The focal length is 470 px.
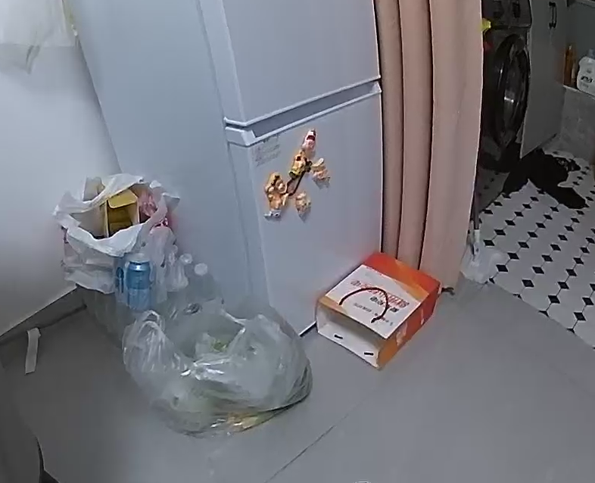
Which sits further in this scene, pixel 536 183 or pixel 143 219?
pixel 536 183

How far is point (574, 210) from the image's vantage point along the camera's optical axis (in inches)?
70.18

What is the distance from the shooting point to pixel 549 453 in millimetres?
871

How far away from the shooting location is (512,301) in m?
1.289

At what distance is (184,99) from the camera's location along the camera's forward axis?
866mm

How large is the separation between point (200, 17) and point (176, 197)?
1.566 ft

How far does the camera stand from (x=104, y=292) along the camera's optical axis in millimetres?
1006

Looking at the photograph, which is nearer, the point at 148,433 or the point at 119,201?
the point at 148,433

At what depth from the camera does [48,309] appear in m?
1.223

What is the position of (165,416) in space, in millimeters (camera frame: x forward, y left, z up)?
(909, 277, -368)

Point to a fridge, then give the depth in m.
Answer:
(287, 73), 0.834 m

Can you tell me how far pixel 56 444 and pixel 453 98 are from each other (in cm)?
119.7

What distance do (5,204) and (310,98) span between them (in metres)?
0.791

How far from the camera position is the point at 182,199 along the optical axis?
1063 millimetres

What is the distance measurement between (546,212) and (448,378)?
3.529ft

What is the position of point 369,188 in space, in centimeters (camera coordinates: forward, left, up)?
(116.6, -18.2, 13.8)

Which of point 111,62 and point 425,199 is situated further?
point 425,199

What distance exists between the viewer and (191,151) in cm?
94.3
